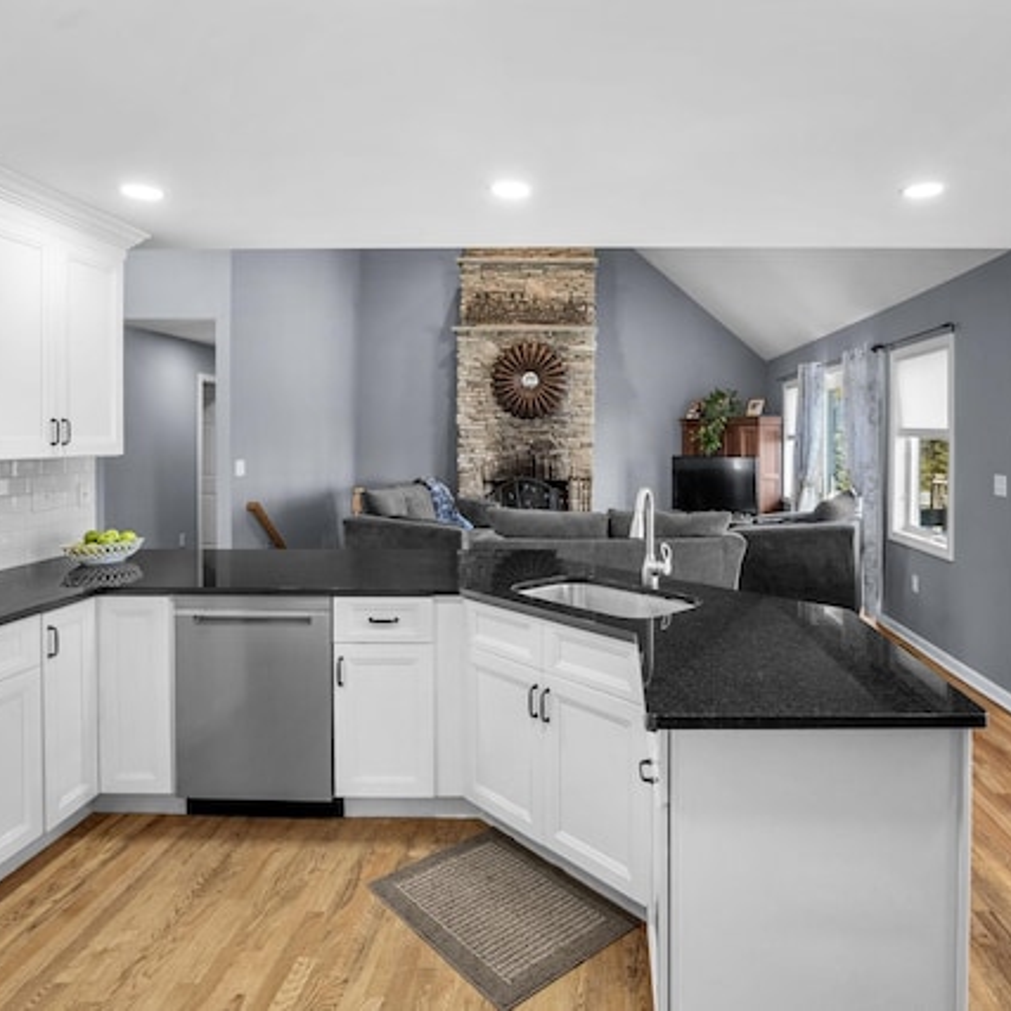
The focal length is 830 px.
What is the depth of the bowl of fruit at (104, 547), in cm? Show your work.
Opposite edges: (64, 549), (141, 546)
Physical size ≈ 30.5 cm
Size in pixels = √((141 − 64)² + (549 − 546)²) = 77 px
Depth = focal length × physical size ÷ size in pixels = 830 × 30.5 ÷ 77 = 328.8 cm
